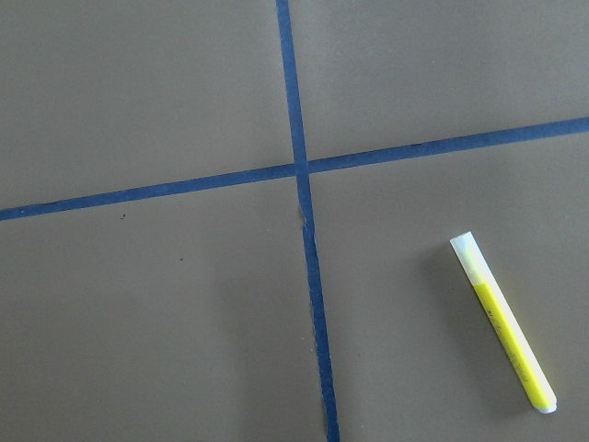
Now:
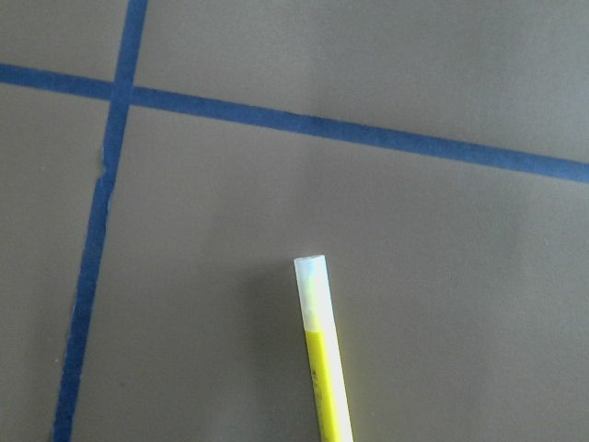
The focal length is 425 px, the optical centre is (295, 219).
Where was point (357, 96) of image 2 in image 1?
[457, 118]
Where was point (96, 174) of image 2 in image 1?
[301, 224]
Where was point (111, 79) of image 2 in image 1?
[293, 161]
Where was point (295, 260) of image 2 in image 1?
[451, 240]
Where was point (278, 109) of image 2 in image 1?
[405, 144]
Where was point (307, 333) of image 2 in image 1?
[475, 286]
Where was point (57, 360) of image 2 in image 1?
[312, 349]
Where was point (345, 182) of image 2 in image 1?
[468, 178]
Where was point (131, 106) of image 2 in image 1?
[310, 174]
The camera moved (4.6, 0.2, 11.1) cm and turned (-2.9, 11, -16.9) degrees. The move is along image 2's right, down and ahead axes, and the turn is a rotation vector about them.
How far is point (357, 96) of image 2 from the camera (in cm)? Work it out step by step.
In image 1: (457, 118)
Lens distortion: small
Without the rotation = (457, 118) rotated by (2.9, -11, 16.9) degrees = (395, 139)
Disparity in y = 139 - 96 = 43 px
Pixels from centre = 139 - 219 = -80 px
Depth = (focal length · move down - pixels from centre · move ahead) / disparity = (425 · 0.2 - (-80) · 11.1) / 43 = (85 - (-888)) / 43 = 973 / 43 = 22.6 cm
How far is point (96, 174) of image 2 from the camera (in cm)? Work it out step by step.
In image 1: (301, 224)
Lens distortion: small
Without the rotation = (301, 224) rotated by (2.9, -11, 16.9) degrees = (221, 192)
Disparity in x = 221 - 96 = 125 px
Pixels from centre = 221 - 295 = -74 px
Depth = (focal length · move right - pixels from centre · move ahead) / disparity = (425 · 4.6 - (-74) · 11.1) / 125 = (1955 - (-821.4)) / 125 = 2776.4 / 125 = 22.2 cm
